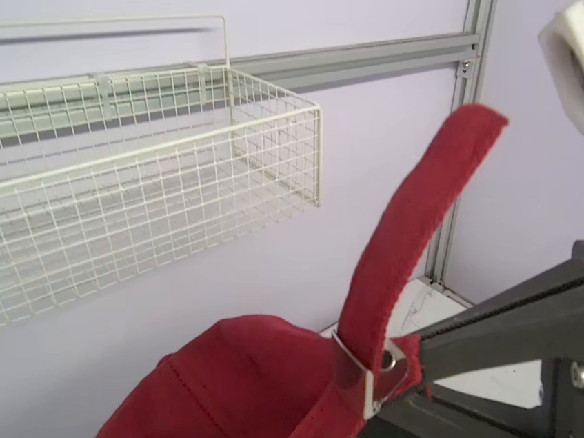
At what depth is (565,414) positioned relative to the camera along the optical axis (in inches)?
4.75

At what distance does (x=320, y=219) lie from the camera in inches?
26.44

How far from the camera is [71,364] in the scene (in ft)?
1.677

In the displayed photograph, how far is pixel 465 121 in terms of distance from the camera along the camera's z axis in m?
0.101

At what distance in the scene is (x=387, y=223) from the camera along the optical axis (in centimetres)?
10.7

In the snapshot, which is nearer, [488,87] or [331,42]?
[331,42]

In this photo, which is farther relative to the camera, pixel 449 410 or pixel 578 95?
pixel 449 410

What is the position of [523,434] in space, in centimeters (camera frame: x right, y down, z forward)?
(7.4, 6.4, 13.6)

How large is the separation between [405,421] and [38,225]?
398 millimetres

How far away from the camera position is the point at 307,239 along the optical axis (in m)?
0.670

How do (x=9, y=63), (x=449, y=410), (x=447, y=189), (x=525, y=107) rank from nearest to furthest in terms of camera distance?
(x=447, y=189) < (x=449, y=410) < (x=9, y=63) < (x=525, y=107)

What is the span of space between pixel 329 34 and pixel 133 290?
1.158ft

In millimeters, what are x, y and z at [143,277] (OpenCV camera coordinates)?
(-163, 64, 531)

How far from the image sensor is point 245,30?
1.633 ft

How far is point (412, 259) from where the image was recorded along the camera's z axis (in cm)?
10.3

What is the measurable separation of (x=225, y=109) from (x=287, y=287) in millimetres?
270

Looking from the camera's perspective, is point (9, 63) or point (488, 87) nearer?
point (9, 63)

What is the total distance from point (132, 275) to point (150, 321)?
0.066 metres

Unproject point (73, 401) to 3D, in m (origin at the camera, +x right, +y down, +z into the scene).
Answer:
(-0.242, 0.193, 0.527)

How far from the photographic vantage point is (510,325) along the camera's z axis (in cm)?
12.3

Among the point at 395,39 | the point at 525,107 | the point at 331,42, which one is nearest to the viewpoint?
the point at 331,42

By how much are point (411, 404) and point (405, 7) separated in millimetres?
589

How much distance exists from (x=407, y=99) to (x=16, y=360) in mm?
579
